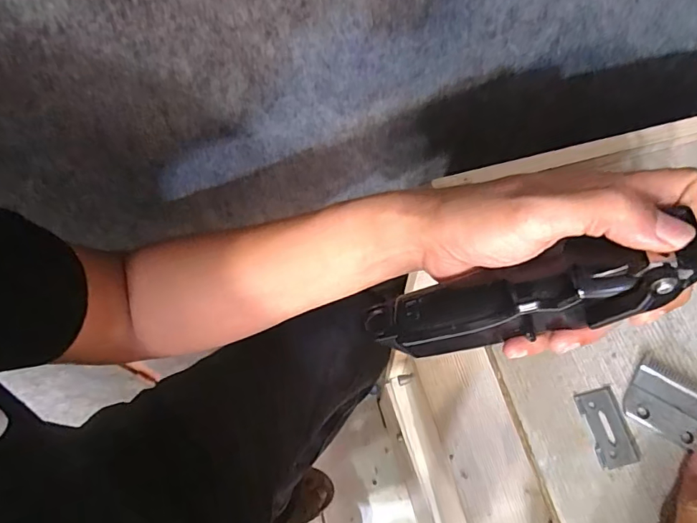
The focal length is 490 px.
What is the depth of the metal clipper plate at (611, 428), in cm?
26.8
